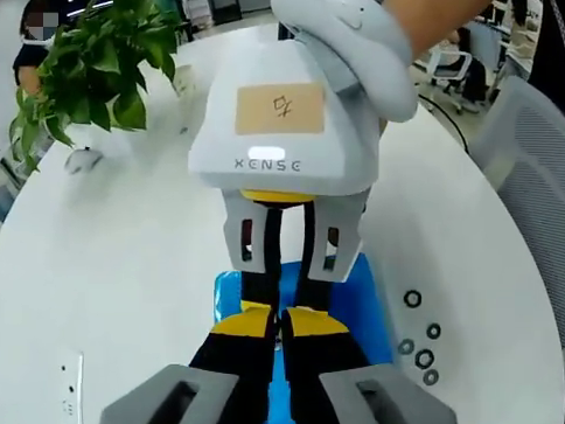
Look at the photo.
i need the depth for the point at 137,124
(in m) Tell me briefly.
The point at 137,124 has a depth from the camera of 0.341 meters.

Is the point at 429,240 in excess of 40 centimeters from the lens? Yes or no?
No.

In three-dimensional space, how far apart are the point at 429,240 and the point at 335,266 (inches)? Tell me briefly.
The straight-line distance between the point at 429,240 and the point at 335,266 is 6.4 inches.

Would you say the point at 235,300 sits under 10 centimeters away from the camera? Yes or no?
No.

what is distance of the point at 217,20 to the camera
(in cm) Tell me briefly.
The camera sees the point at 217,20 at a depth of 447.6 centimeters.

